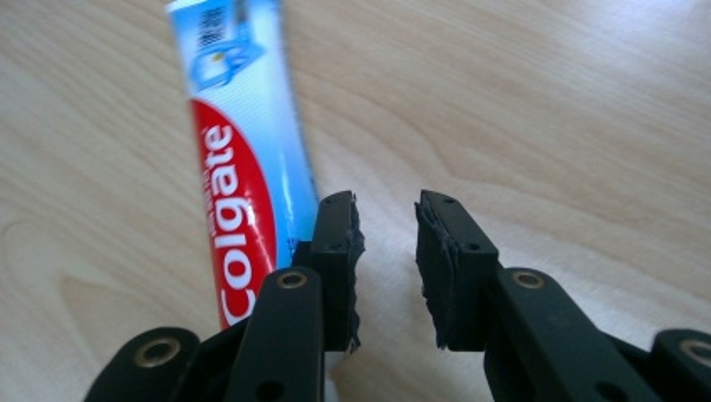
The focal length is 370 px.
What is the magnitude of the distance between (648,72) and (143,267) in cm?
22.4

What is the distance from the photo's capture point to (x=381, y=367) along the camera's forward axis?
0.393ft

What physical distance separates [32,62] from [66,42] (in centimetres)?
2.0

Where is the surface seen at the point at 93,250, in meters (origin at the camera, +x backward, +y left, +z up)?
(-0.148, 0.107, -0.020)

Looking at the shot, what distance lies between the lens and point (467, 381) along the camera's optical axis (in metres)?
0.12

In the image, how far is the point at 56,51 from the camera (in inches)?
7.87

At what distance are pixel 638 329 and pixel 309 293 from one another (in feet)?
0.38

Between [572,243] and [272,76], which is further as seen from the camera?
[272,76]

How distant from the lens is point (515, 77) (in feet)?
0.53

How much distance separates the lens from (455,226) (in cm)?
8.3

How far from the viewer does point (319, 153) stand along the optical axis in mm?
155

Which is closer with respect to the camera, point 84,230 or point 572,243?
point 572,243

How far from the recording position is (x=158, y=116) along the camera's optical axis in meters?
0.17

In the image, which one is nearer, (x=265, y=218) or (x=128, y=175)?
(x=265, y=218)

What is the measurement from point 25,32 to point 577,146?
29.5 cm

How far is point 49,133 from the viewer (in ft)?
0.58

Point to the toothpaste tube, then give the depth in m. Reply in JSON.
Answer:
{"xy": [238, 168], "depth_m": 0.133}

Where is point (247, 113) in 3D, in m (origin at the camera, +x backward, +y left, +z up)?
(-0.142, 0.042, 0.034)
